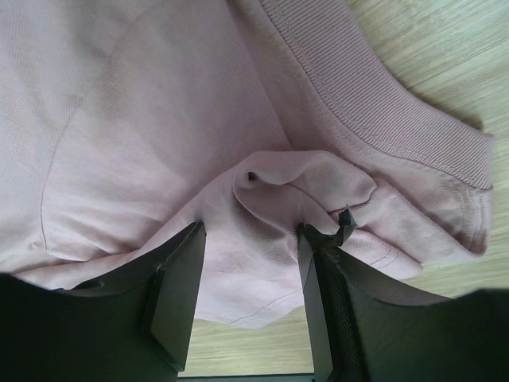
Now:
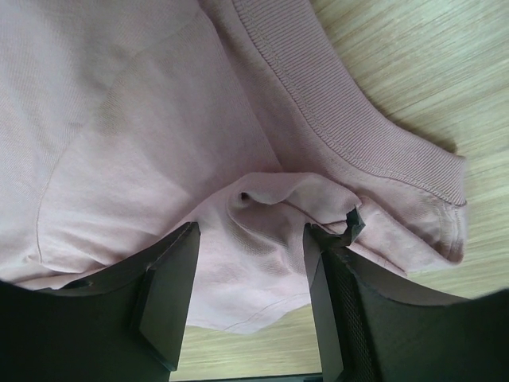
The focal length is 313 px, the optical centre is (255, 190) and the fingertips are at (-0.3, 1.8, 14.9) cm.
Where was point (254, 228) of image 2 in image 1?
[262, 212]
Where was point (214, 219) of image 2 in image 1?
[219, 203]
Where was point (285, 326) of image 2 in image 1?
[293, 322]
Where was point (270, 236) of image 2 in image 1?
[277, 221]
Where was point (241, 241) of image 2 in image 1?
[247, 226]
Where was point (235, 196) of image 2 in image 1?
[242, 177]
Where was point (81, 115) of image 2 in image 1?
[80, 86]
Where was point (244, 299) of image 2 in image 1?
[250, 291]
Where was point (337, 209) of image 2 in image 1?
[350, 192]
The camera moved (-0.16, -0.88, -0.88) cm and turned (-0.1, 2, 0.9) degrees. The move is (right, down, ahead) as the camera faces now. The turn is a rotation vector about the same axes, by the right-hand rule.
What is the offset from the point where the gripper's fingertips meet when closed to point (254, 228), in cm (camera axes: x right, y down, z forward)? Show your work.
Same point in image 1: (262, 212)
Lens distortion: small
Corrected for the turn = (262, 212) rotated by (0.1, -2, -0.9) degrees = (251, 211)
Shift in y = 211 - 228 = -17 px
Pixels from centre = 211 - 190 = 21 px
Depth = (focal length * move down - pixels from centre * move ahead) / shift = (313 * (-0.88) - 21 * (-0.88)) / (-17) = (-275.44 - (-18.48)) / (-17) = -256.96 / (-17) = 15.1 cm
Right of the camera = (x - centre x) * depth / focal length = (254 - 255) * 15.1 / 313 = 0.0 cm
Down from the camera = (y - centre y) * depth / focal length = (228 - 190) * 15.1 / 313 = 1.8 cm
From the fingertips = (right, down, depth) - fingertips = (0.0, 1.8, 15.1) - (-0.3, 1.8, 14.9) = (0.3, 0.0, 0.2) cm
Is that point where the fingertips would close? yes
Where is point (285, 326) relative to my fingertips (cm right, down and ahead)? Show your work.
Same point in image 1: (293, 322)
Lens distortion: small
Corrected for the turn = (293, 322) rotated by (0.1, -2, -0.9) degrees = (284, 320)
Shift in y = 320 - 326 = -6 px, too small to triangulate
Depth by eye ≈ 28.5 cm
Right of the camera = (x - centre x) * depth / focal length = (285 - 255) * 28.5 / 313 = 2.7 cm
Down from the camera = (y - centre y) * depth / focal length = (326 - 190) * 28.5 / 313 = 12.4 cm
From the fingertips = (right, down, depth) - fingertips = (2.7, 12.4, 28.5) - (-0.3, 1.8, 14.9) = (3.0, 10.6, 13.6) cm
Is that point where the fingertips would close? no
